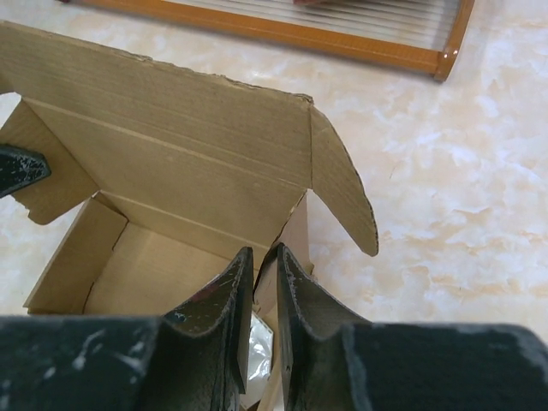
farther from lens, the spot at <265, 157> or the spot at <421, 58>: The spot at <421, 58>.
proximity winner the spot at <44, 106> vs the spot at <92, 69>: The spot at <92, 69>.
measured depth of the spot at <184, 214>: 24cm.
